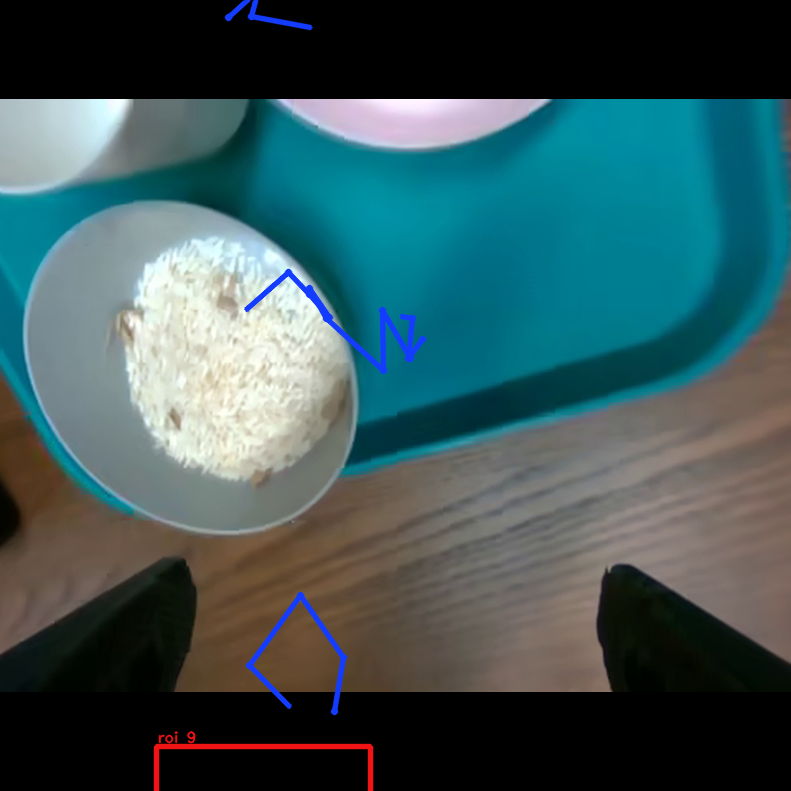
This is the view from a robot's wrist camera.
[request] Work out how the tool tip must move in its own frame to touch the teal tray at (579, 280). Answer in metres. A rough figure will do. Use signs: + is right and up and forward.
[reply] 0.07, 0.02, 0.12
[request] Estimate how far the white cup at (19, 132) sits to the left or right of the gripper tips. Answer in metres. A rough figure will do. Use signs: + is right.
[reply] -0.09
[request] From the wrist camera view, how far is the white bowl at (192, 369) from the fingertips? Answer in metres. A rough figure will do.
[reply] 0.15
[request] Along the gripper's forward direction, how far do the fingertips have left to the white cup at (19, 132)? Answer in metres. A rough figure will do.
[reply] 0.07
